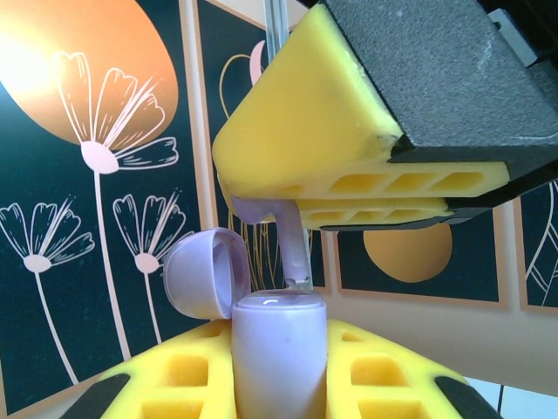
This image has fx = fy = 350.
1. Do you think the spot at column 481, row 90 or the spot at column 253, row 267 is closer to the camera?
the spot at column 481, row 90
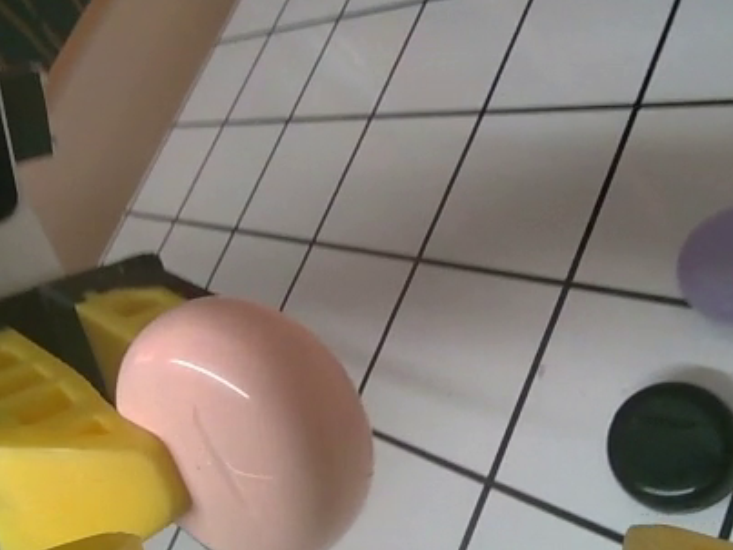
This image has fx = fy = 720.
2. Do you think the spot at column 473, row 215 or the spot at column 501, row 427 is closer to the camera?
the spot at column 501, row 427
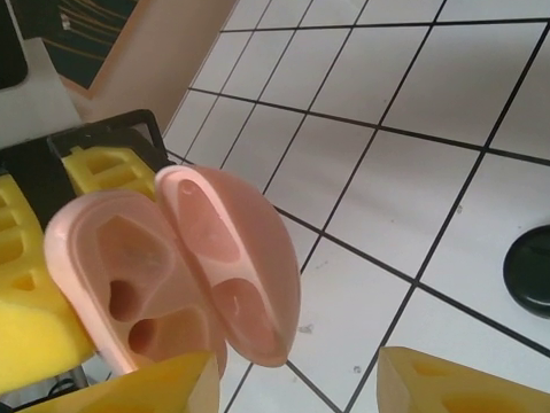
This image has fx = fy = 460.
3. Do you think the spot at column 492, row 302 or the spot at column 199, row 216 is closer to the camera?
the spot at column 199, row 216
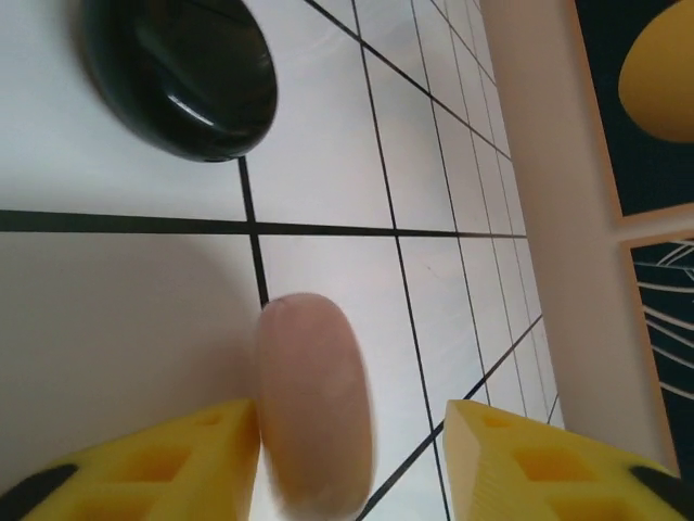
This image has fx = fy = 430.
4. Do you think the spot at column 42, row 265 or the spot at column 524, row 329 is closer to the camera?
the spot at column 42, row 265
